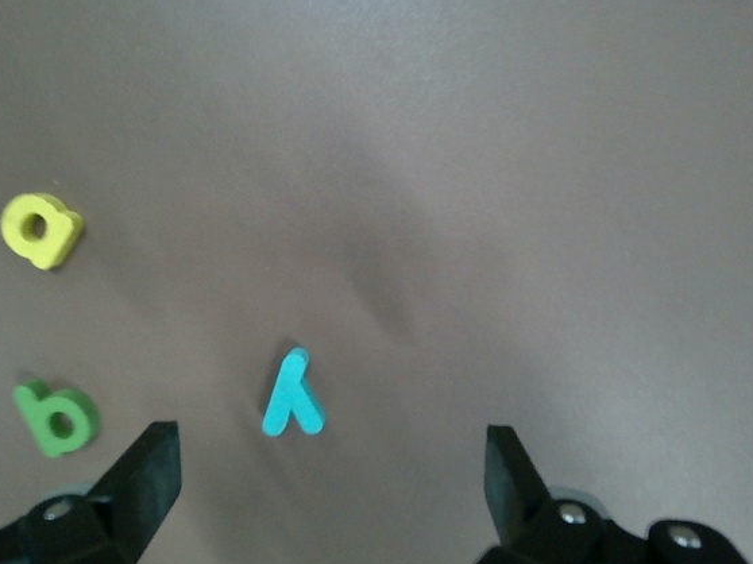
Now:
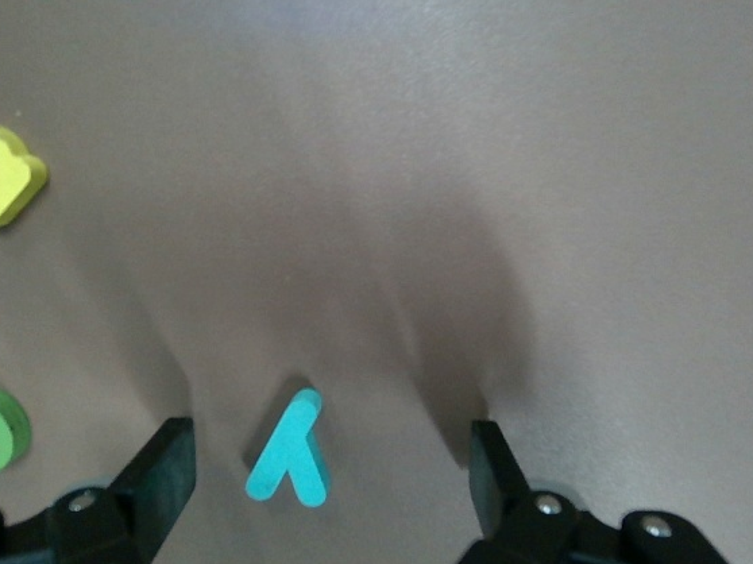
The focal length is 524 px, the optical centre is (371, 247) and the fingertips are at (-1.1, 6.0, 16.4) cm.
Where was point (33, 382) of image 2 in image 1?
[95, 378]
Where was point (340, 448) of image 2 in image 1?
[330, 386]
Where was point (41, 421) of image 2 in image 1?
[106, 406]
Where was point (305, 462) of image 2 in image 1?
[303, 401]
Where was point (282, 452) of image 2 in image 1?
[285, 397]
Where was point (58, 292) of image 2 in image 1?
[104, 307]
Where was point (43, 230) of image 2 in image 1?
[86, 263]
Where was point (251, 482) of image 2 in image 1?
[266, 422]
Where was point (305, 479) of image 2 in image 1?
[305, 414]
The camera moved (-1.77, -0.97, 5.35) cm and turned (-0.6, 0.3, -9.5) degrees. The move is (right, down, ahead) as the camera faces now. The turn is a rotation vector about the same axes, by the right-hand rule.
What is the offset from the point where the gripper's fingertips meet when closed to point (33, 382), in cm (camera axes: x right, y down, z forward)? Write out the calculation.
Same point in image 1: (95, 378)
Lens distortion: small
Corrected for the turn = (95, 378) rotated by (0.6, -0.3, 9.5) degrees = (75, 325)
Disparity in y = 325 - 382 = -57 px
Pixels from centre = 325 - 247 = 78 px
Depth = (focal length * move down - pixels from centre * move ahead) / disparity = (524 * (-0.97) - 78 * 5.35) / (-57) = (-508.28 - 417.3) / (-57) = -925.58 / (-57) = 16.2 cm
Right of the camera ~ -10.6 cm
Down from the camera ~ 4.2 cm
From the fingertips = (right, down, depth) - fingertips = (-10.6, 4.2, 16.2) - (-1.1, 6.0, 16.4) = (-9.5, -1.8, -0.2) cm
Between the fingers? no
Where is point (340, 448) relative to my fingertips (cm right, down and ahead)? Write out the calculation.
Same point in image 1: (330, 386)
Lens distortion: small
Corrected for the turn = (330, 386) rotated by (0.6, -0.3, 9.5) degrees = (305, 371)
Disparity in y = 371 - 448 = -77 px
Pixels from centre = 371 - 247 = 124 px
Depth = (focal length * move down - pixels from centre * move ahead) / disparity = (524 * (-0.97) - 124 * 5.35) / (-77) = (-508.28 - 663.4) / (-77) = -1171.68 / (-77) = 15.2 cm
Right of the camera = (x - centre x) * depth / focal length = (340 - 371) * 15.2 / 524 = -0.9 cm
Down from the camera = (y - centre y) * depth / focal length = (448 - 247) * 15.2 / 524 = 5.8 cm
From the fingertips = (right, down, depth) - fingertips = (-0.9, 5.8, 15.2) - (-1.1, 6.0, 16.4) = (0.2, -0.2, -1.2) cm
Between the fingers? yes
